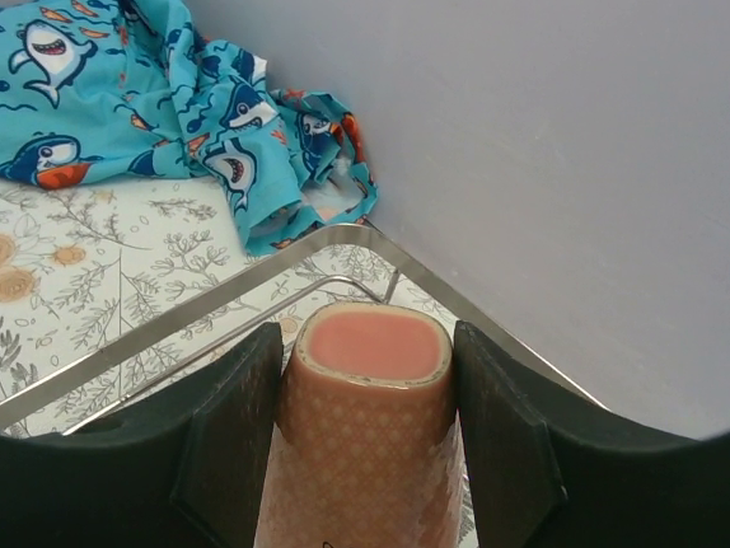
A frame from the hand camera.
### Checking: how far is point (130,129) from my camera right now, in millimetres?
414 mm.

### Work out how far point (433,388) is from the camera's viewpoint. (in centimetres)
12.1 cm.

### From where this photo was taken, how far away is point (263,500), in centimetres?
13.2 cm.

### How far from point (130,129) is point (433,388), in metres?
0.391 m.

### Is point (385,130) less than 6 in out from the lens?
No.

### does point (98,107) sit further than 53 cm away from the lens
No.

